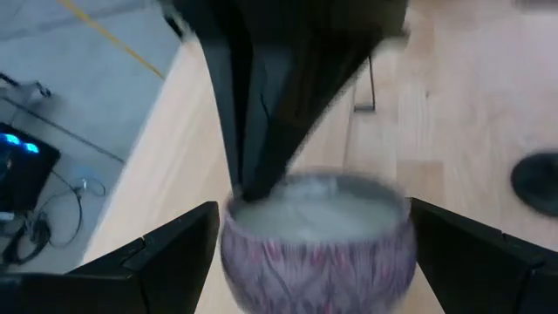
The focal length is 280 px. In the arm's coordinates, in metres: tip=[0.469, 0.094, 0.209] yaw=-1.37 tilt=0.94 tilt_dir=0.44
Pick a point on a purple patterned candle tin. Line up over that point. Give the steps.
Purple patterned candle tin: pixel (318, 244)
Spot straight below the gripper: (307, 209)
Gap right in the picture ≈ 0.008 m
Gap up in the picture ≈ -0.020 m
Picture right, in the arm's axes = (cos(yaw), sin(yaw)) = (cos(-1.37), sin(-1.37)) = (0.199, -0.980)
Picture up, in the arm's axes = (-sin(yaw), cos(yaw)) = (0.980, 0.199)
Move = gap right × picture right + gap up × picture up = 0.008 × (0.199, -0.980) + (-0.020) × (0.980, 0.199) = (-0.018, -0.012) m
Target = tip + move = (0.469, 0.094) + (-0.018, -0.012) = (0.451, 0.082) m
Length of the move = √((-0.018)² + (-0.012)²) = 0.022 m
Lined up already (within 0.02 m)? 0.022 ≥ 0.02, so no
